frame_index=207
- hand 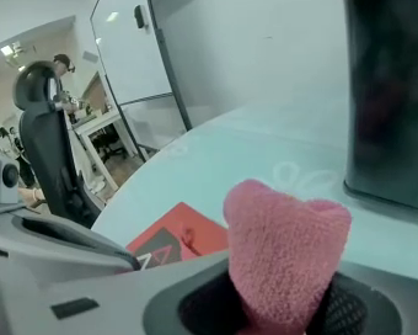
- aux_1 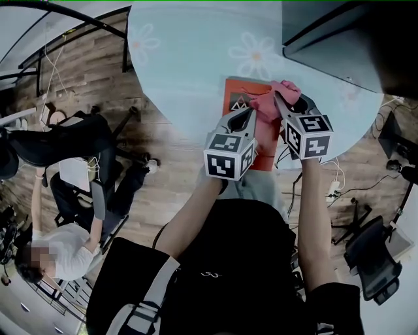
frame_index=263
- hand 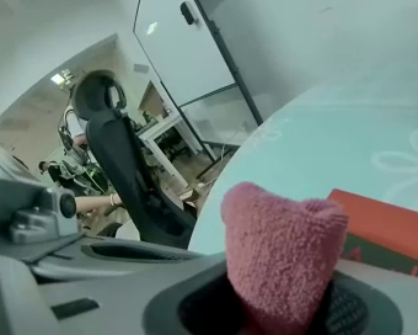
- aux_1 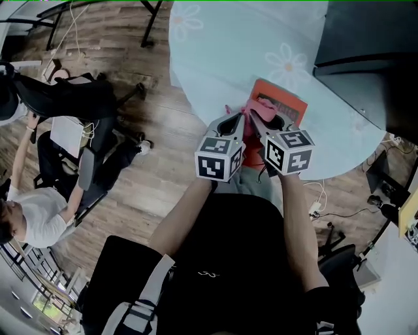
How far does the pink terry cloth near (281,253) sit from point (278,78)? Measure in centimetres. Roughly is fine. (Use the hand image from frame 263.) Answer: About 112 cm apart.
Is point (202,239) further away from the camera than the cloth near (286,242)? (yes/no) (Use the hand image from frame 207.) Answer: yes
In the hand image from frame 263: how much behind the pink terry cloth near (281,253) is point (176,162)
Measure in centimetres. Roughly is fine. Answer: It's 320 cm deeper.
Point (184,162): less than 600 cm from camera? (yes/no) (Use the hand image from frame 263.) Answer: yes
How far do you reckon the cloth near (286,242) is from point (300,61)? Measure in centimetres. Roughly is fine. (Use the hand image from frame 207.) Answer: About 81 cm.
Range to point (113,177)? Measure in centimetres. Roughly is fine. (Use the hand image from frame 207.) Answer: Somewhere near 251 cm.
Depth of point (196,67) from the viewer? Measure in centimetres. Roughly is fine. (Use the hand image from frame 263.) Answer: Somewhere near 108 cm.
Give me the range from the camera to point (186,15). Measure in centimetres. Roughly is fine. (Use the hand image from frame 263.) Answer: About 77 cm from the camera.
